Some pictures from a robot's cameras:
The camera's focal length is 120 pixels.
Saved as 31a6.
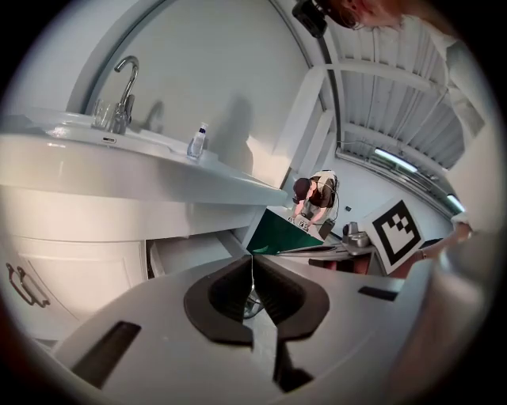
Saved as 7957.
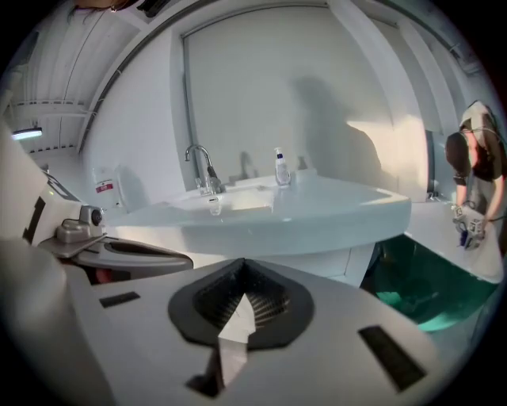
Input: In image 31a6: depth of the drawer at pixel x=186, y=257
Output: Roughly 0.28m from the viewpoint.
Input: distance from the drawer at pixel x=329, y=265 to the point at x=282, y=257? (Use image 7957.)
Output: About 0.08m apart.
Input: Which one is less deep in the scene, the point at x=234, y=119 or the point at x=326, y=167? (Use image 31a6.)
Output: The point at x=234, y=119 is in front.
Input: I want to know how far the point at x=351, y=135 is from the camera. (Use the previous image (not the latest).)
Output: 2.31m from the camera.
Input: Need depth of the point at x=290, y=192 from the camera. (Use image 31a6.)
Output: It's 2.13m away.
